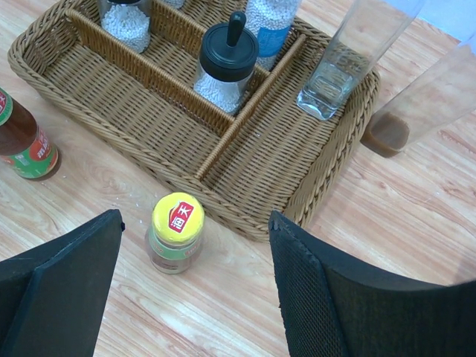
### Robot, how far forward along the gripper's axis is the grey-lidded jar at pixel (227, 55) from your fingertips?
(A) 6.1 inches
(B) 4.1 inches
(C) 13.4 inches
(D) 9.0 inches
D

### Estimate the distance from the fingertips to the wicker basket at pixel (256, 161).
(A) 6.3 inches
(B) 11.1 inches
B

### aligned with the grey-lidded jar at pixel (227, 55) within 0.96 inches?
(A) No
(B) Yes
A

